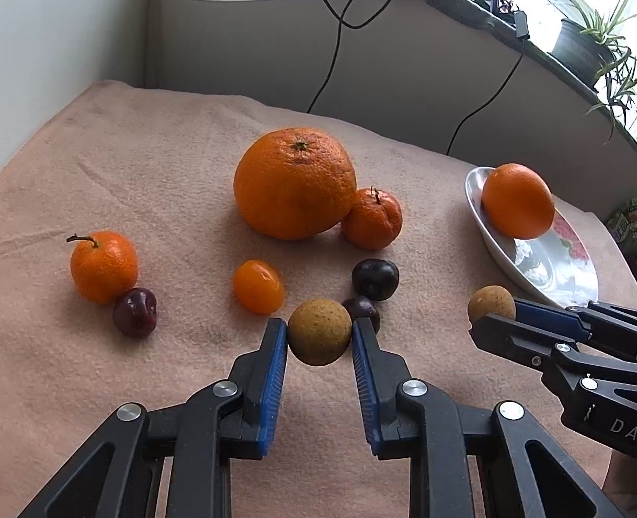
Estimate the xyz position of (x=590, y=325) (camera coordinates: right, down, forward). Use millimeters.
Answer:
(149, 39, 128)

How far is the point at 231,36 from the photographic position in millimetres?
344

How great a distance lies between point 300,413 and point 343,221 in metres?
0.121

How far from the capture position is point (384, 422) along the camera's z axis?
72mm

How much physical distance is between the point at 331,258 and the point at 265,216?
2.02 inches

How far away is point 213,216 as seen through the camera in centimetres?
19.4

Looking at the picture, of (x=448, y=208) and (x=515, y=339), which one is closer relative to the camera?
(x=515, y=339)

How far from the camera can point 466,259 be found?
23.9cm

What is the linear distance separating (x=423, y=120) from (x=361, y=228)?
1.136 feet

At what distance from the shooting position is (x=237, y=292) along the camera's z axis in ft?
0.517

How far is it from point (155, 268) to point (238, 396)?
4.35 inches

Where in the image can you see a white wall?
[12, 12]

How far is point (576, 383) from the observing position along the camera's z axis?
0.086 metres

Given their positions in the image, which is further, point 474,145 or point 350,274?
point 474,145

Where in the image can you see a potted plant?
(587,43)

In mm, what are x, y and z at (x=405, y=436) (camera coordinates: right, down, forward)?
(21, 43, 68)

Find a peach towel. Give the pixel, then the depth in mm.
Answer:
(80, 169), 181 mm

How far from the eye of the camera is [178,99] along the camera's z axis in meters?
0.263

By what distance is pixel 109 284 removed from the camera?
12.8cm

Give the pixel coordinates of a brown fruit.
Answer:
(318,331)

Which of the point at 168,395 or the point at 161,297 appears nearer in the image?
the point at 168,395
